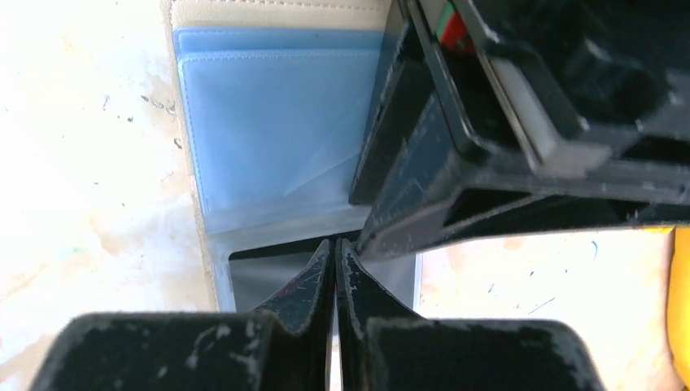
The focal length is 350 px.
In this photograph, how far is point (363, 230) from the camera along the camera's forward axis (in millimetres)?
122

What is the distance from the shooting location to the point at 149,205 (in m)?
0.127

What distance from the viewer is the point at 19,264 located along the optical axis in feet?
0.388

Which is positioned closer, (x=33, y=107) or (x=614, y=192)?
(x=614, y=192)

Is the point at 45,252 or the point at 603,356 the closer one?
the point at 45,252

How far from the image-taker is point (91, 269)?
12.8cm

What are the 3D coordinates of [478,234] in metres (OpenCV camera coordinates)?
(0.043, 0.012, 0.113)

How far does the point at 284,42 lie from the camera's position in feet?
0.403

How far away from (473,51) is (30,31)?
0.119m

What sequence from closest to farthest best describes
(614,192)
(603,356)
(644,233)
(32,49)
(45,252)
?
(614,192) < (32,49) < (45,252) < (644,233) < (603,356)

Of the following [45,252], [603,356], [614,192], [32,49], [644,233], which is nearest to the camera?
[614,192]

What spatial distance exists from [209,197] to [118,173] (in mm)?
31

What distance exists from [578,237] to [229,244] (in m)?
0.224

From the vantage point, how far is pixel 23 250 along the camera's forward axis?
117 mm

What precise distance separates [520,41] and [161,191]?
12.0 centimetres

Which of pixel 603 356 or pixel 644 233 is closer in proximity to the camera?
pixel 644 233

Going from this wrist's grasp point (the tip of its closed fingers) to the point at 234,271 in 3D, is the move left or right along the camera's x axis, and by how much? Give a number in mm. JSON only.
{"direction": "left", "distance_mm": 43}

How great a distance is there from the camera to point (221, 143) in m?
0.128

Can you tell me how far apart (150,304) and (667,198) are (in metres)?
0.167

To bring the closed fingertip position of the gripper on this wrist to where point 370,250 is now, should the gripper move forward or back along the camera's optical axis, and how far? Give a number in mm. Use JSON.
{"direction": "back", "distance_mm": 28}

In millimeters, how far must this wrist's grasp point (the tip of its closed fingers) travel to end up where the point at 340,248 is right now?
19

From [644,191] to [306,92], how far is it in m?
0.105

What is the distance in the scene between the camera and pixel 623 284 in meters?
0.287

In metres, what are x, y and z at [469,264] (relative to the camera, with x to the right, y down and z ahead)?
(0.073, 0.039, 0.205)

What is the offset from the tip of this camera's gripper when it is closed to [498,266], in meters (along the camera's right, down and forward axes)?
(0.098, 0.022, 0.066)

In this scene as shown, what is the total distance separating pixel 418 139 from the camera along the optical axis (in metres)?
0.082

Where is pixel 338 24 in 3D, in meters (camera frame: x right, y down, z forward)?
(-0.002, -0.063, 0.127)
